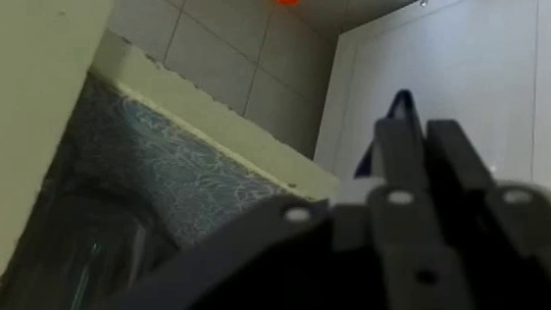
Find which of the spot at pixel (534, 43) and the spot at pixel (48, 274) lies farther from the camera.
The spot at pixel (534, 43)
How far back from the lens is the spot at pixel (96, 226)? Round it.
40 cm
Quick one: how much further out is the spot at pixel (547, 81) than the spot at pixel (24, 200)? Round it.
31 cm
